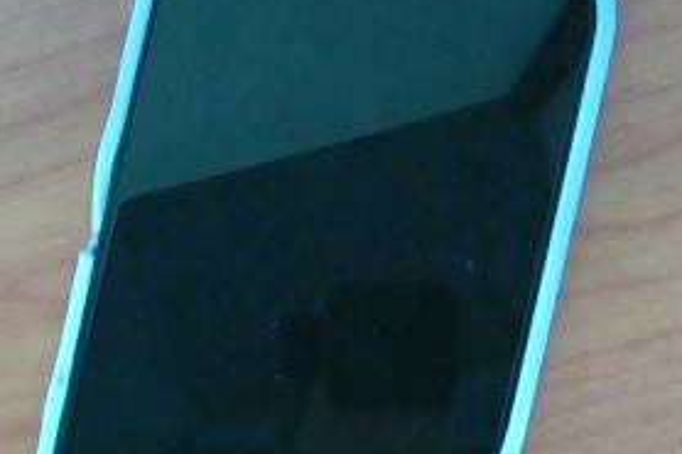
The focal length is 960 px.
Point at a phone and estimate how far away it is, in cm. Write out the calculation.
Position in the image: (359, 96)
Opposite edges: (70, 307), (530, 409)
Apparent size = √((530 - 70)² + (409 - 307)²) = 471 px
Actual size ≈ 7.6 cm
Depth = focal length × actual size / apparent size = 960 × 7.6 / 471 = 15.5 cm
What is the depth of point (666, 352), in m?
0.159
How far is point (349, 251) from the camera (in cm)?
15.4
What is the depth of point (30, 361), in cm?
17.2
